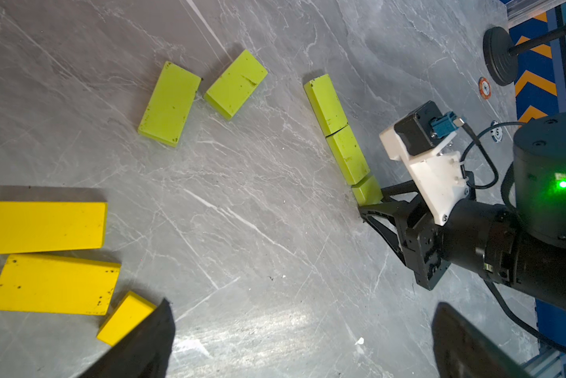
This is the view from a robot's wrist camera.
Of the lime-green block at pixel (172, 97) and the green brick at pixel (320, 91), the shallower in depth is the lime-green block.
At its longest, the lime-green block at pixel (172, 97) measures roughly 0.060 meters.
